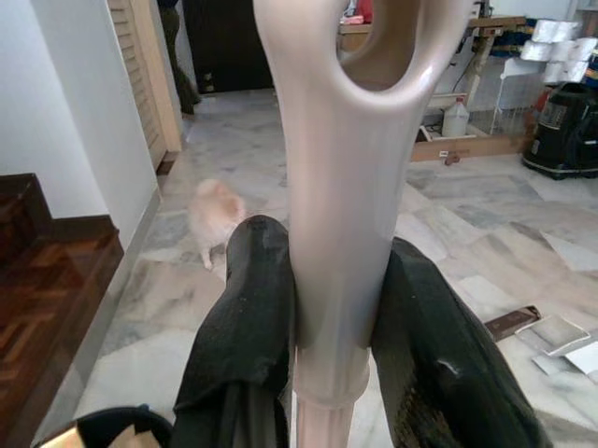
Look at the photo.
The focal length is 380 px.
Query: What's the as-the-crow-flies distance from the cream broom handle at x=340, y=216 to pixel x=91, y=388? Tell me briefly.
Result: Straight line: 110.7 cm.
Query: Less than 9 cm between the lens and the cream broom handle at x=340, y=216? (Y/N)
Result: Y.
Query: If I drew a straight line from pixel x=336, y=217 to pixel x=67, y=427, how long would it be? Tell me briefly.
Result: Best guess: 70.5 cm.
Query: Checking: how far is pixel x=91, y=388 from my camera right now? Tell me briefly.
Result: 94.2 cm.
Query: Identify the one closer to the camera: pixel x=336, y=217 or pixel x=563, y=380. Tell me briefly.
Result: pixel x=336, y=217
